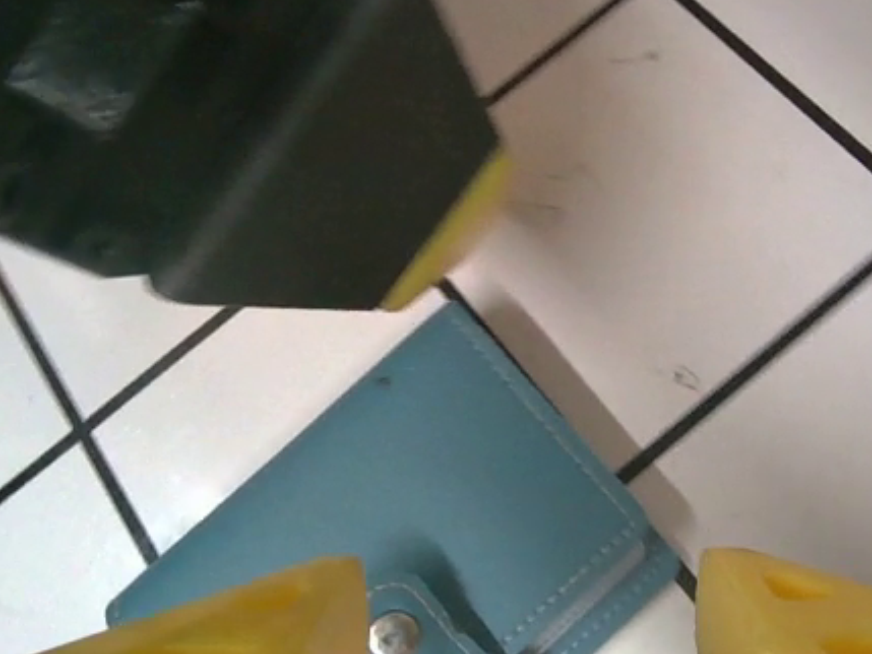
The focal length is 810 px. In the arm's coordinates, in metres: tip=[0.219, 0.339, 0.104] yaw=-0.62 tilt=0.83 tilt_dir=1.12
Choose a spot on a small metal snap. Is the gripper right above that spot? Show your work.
Small metal snap: pixel (397, 632)
Spot straight below the gripper: (595, 594)
Gap right in the image ~ -0.039 m
Gap up in the image ~ -0.007 m
Image right, in the arm's axes = (cos(yaw), sin(yaw)) = (cos(-0.62), sin(-0.62)) = (0.814, -0.581)
Image up, in the arm's axes = (-sin(yaw), cos(yaw)) = (0.581, 0.814)
Move = gap right * image right + gap up * image up = -0.039 * (0.814, -0.581) + (-0.007) * (0.581, 0.814) = (-0.036, 0.017) m
Target = tip + move = (0.219, 0.339) + (-0.036, 0.017) = (0.183, 0.356) m
Length of the move = sqrt((-0.036)**2 + 0.017**2) = 0.040 m
Lined up (within 0.02 m)? 0.040 >= 0.02, so no
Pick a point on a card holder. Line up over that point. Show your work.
Card holder: pixel (505, 551)
Spot straight below the gripper: (595, 594)
Gap right in the image ~ -0.018 m
Gap up in the image ~ 0.009 m
Image right, in the arm's axes = (cos(yaw), sin(yaw)) = (cos(-0.62), sin(-0.62)) = (0.814, -0.581)
Image up, in the arm's axes = (-sin(yaw), cos(yaw)) = (0.581, 0.814)
Move = gap right * image right + gap up * image up = -0.018 * (0.814, -0.581) + 0.009 * (0.581, 0.814) = (-0.009, 0.018) m
Target = tip + move = (0.219, 0.339) + (-0.009, 0.018) = (0.210, 0.357) m
Length of the move = sqrt((-0.009)**2 + 0.018**2) = 0.02012 m
Lined up already (within 0.02 m)? 0.02012 >= 0.02, so no
